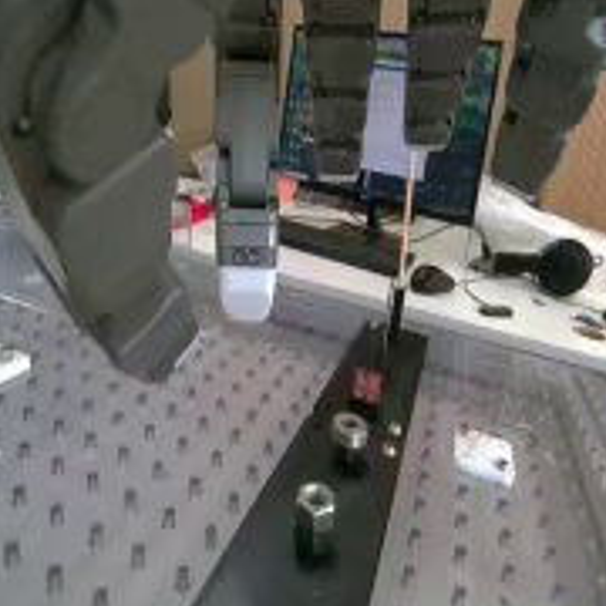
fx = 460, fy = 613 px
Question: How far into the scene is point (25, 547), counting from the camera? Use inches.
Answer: 8.5 inches

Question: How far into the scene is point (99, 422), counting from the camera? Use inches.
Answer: 11.8 inches

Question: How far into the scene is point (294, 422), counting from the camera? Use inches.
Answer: 13.0 inches

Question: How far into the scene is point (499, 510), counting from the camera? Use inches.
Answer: 10.8 inches

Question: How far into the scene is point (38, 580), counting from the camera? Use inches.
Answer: 7.9 inches

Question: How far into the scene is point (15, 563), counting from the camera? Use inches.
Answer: 8.1 inches

